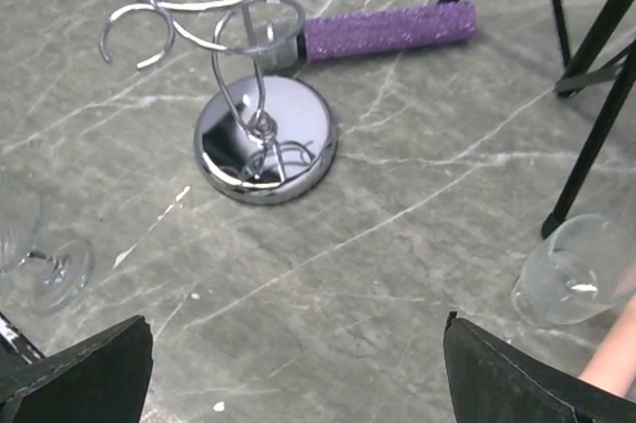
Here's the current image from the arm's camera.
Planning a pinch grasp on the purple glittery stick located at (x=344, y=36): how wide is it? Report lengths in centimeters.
approx. 4.1 cm
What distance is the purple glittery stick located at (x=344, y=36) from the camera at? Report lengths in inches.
approx. 20.7 in
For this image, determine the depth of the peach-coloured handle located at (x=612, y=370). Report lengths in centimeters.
approx. 40.5 cm
